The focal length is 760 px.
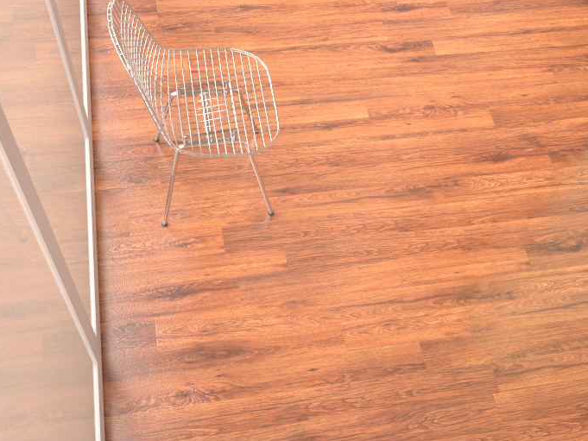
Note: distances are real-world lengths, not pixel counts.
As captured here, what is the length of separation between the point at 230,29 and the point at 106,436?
81.6 inches

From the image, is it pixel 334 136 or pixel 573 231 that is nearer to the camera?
pixel 573 231

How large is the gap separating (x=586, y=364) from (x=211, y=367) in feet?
4.77

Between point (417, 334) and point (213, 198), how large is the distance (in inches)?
40.5

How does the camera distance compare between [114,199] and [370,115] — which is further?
[370,115]

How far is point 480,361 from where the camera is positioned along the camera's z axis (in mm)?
2896

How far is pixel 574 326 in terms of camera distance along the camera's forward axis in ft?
9.84

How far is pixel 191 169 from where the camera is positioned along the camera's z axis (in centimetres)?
333

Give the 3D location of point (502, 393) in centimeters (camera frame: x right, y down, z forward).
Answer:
(79, 66, 282)

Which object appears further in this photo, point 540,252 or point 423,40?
point 423,40

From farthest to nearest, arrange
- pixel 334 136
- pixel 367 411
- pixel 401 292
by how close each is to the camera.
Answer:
pixel 334 136, pixel 401 292, pixel 367 411

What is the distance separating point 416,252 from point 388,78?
979 mm

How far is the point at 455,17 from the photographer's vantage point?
156 inches

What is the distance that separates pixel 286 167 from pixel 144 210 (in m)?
0.64

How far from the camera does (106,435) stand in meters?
2.67

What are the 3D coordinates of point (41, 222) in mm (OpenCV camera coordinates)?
(-656, 6, 2007)

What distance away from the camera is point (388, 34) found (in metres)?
3.86

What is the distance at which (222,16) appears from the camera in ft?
12.7

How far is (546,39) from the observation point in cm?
390

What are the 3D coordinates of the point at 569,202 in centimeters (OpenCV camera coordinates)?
(122, -8, 334)

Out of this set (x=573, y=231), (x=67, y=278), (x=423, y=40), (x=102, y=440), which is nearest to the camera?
(x=67, y=278)

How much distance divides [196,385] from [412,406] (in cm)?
80

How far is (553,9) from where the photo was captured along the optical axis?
13.2 ft
